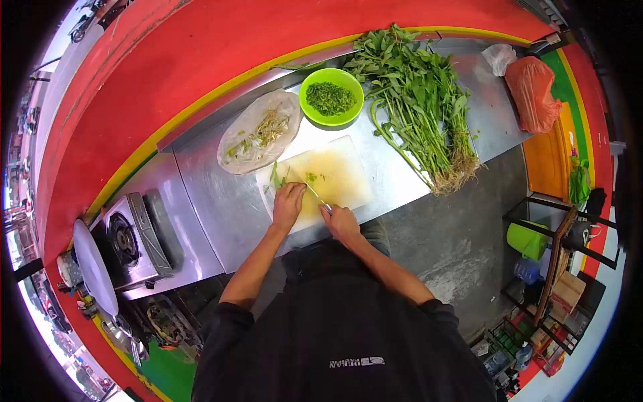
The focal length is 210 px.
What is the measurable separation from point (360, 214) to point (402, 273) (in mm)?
249

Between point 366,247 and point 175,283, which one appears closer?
point 366,247

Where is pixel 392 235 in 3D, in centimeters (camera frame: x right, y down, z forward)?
(53.8, 24.6, 143.3)

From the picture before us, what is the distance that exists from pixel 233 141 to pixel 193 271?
1.588ft

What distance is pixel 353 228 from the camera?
501 mm

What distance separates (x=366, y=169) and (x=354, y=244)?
226mm

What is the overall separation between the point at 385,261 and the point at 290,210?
259 millimetres

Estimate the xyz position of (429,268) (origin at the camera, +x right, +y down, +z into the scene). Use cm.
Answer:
(93.7, 56.9, 150.4)

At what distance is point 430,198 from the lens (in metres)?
1.415

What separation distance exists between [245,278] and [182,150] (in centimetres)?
49.0

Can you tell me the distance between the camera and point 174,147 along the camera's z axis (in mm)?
568

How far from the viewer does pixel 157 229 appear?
0.600 meters

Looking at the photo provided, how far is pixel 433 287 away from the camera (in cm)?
158.0

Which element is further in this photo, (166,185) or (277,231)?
(166,185)

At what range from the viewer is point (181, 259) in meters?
0.621

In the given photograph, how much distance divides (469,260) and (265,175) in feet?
6.427

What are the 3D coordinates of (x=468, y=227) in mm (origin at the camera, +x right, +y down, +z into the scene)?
(1331, 231, 1463)

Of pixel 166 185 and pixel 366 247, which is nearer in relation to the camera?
pixel 366 247

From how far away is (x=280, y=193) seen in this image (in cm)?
53.5

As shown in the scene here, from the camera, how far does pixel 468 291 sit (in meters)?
1.592

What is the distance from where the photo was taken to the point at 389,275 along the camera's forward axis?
40.3 centimetres
